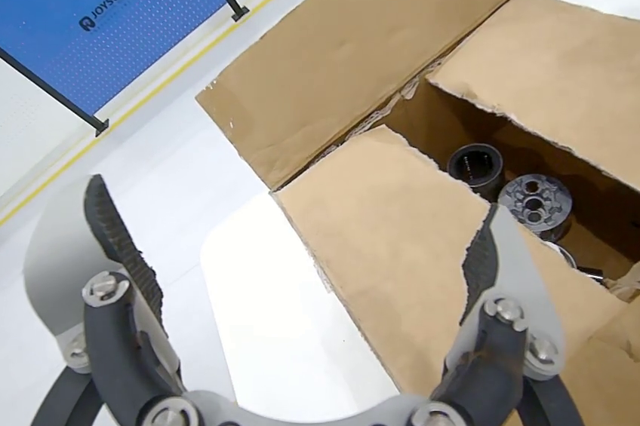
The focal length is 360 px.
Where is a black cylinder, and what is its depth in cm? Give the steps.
Location: (472, 164)
Edges: (454, 151), (502, 181)
Span in pixels = √((502 − 454)² + (181 − 151)²) = 57 px
Real span ≈ 5.2 cm
Distance = focal length × real span / span in pixels = 360 × 5.2 / 57 = 32.8 cm
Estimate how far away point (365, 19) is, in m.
0.333
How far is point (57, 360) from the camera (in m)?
1.681
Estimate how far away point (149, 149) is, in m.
2.344
